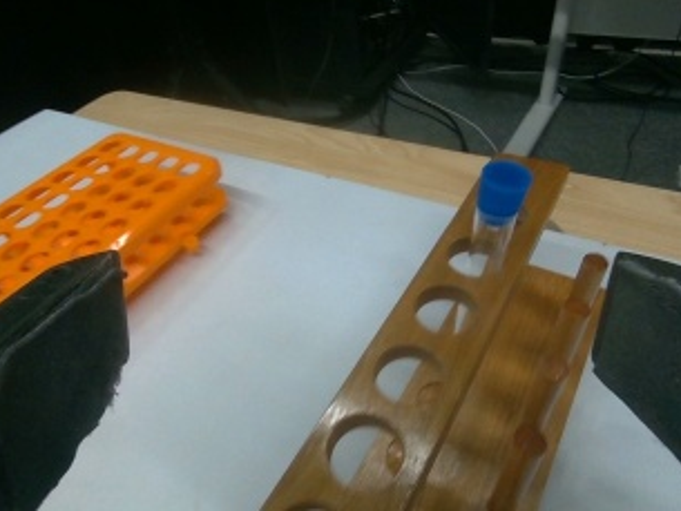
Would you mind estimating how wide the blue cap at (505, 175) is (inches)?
0.6 inches.
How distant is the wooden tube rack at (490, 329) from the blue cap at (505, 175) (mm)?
53 millimetres.
